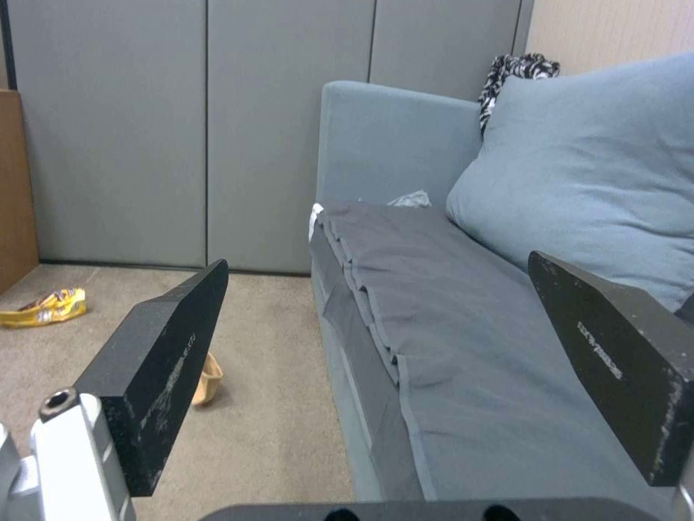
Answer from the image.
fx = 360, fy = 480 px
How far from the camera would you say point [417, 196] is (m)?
1.214
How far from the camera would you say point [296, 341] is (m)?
1.046
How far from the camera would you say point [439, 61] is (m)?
1.240
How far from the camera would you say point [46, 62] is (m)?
1.106
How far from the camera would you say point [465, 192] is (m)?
0.944
